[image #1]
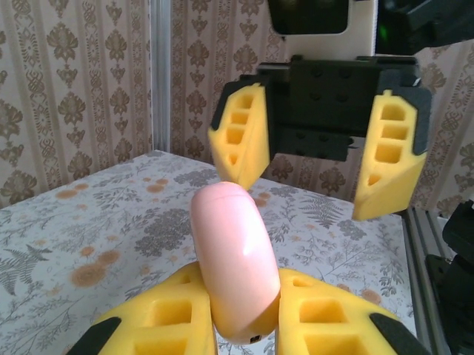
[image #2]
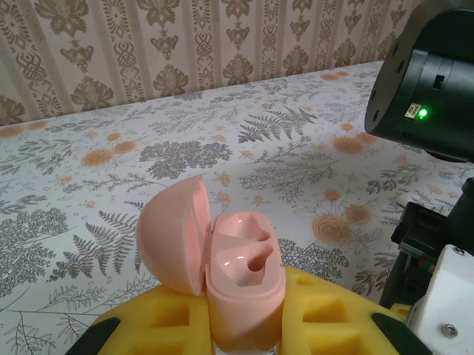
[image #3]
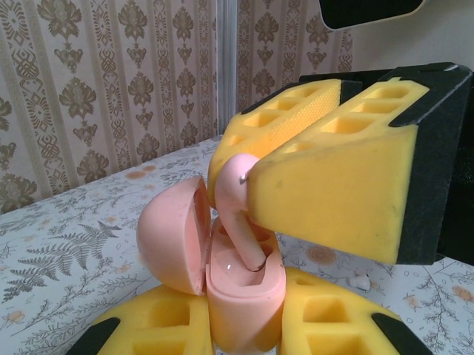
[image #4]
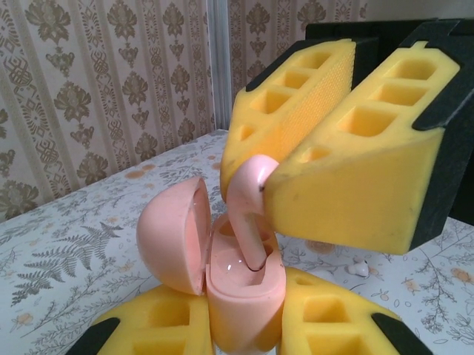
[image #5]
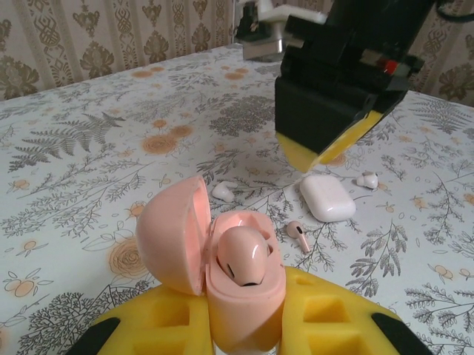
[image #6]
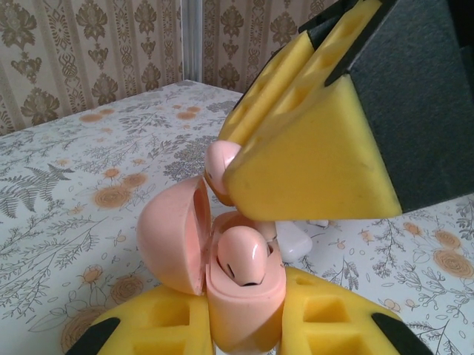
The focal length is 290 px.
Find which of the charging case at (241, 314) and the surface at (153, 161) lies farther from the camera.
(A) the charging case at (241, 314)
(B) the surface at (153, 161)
B
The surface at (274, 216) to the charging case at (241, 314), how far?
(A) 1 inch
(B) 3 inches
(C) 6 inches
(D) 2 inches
A
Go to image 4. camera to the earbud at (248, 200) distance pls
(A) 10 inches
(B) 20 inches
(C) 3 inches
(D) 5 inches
C
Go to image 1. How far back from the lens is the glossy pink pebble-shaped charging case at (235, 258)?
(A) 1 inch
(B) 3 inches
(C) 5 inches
B
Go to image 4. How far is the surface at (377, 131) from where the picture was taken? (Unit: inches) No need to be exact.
3 inches
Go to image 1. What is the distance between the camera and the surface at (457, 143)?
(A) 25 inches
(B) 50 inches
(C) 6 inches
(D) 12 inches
A
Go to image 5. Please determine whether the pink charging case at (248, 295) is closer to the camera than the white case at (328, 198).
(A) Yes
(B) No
A
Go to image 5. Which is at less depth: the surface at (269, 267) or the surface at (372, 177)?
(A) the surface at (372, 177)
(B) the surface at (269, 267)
B
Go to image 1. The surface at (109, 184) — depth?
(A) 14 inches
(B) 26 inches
B
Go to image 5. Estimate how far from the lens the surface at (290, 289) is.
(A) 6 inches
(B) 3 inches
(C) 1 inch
B
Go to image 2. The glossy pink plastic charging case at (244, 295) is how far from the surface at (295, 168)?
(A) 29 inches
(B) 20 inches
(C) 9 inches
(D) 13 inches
D
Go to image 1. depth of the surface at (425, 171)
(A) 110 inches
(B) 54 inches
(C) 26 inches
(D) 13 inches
C
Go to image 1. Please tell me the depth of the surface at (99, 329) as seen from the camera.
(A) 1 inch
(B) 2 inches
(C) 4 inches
B
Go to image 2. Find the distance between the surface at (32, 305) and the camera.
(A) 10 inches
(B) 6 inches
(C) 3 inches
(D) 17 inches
A
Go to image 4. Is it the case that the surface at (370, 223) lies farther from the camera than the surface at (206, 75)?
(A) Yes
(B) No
B
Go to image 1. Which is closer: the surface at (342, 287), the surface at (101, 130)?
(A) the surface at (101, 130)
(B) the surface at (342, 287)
B
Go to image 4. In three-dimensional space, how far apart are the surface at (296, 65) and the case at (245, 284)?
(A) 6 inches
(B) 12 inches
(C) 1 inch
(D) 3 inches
D
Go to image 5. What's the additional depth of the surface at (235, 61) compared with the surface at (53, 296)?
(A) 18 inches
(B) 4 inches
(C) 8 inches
A
